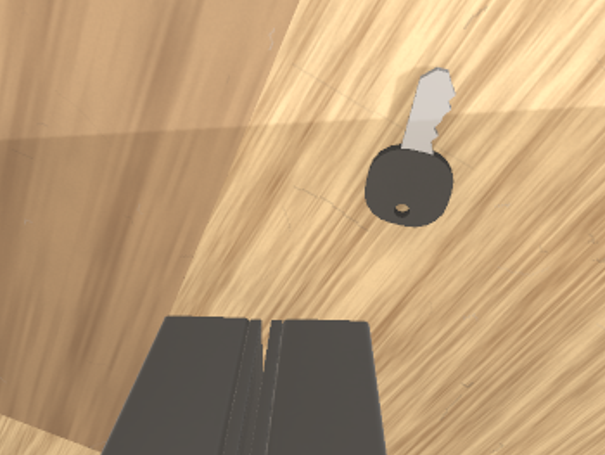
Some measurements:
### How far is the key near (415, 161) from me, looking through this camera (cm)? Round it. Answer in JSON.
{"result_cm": 18}

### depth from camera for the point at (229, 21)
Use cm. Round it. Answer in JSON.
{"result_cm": 17}

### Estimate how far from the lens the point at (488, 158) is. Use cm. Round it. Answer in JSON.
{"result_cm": 17}

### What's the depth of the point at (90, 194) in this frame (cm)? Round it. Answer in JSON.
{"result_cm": 20}

